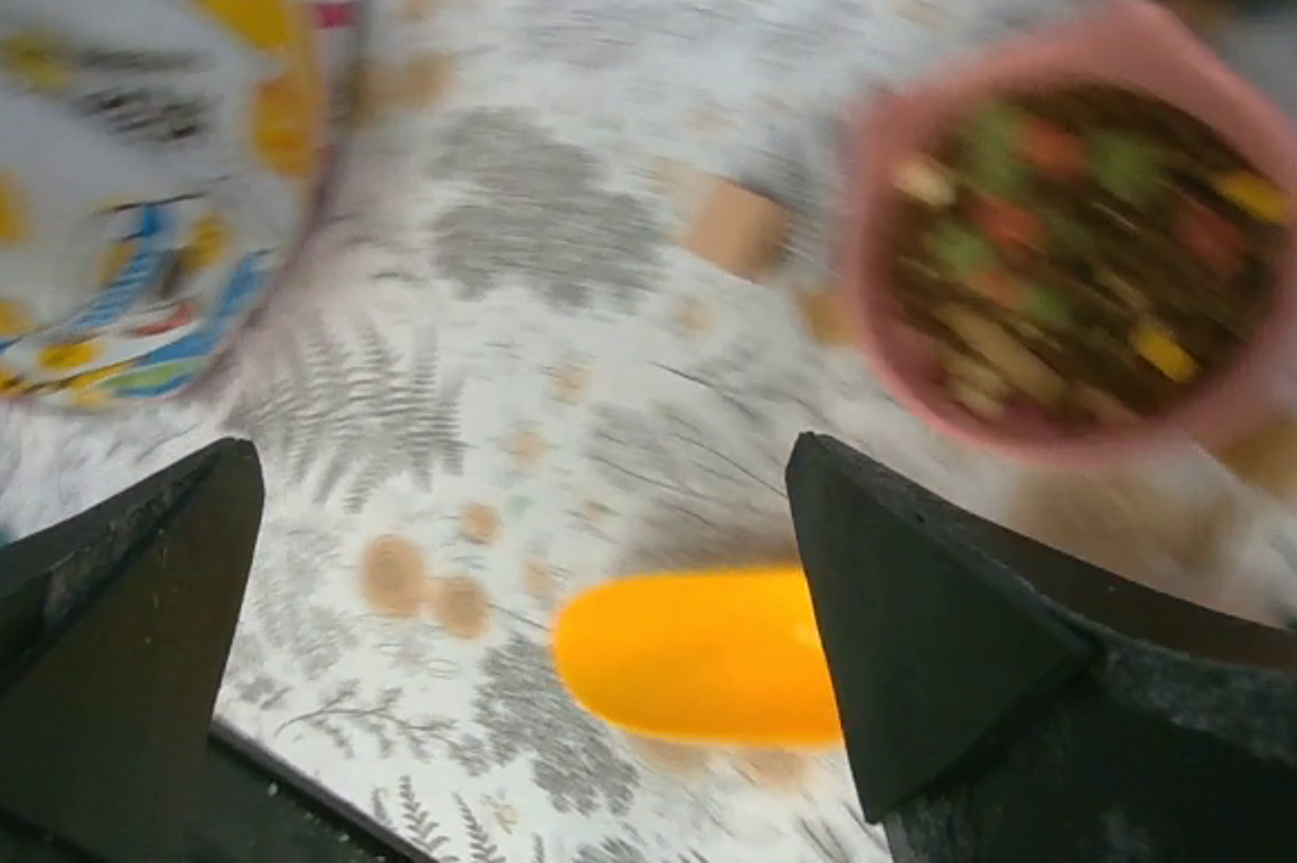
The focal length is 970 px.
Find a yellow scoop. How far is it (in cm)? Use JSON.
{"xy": [687, 649], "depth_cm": 35.6}
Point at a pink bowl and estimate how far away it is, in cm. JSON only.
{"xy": [1121, 45], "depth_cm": 27.0}
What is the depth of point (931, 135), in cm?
30.9
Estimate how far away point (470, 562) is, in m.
0.439
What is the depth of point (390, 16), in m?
0.483
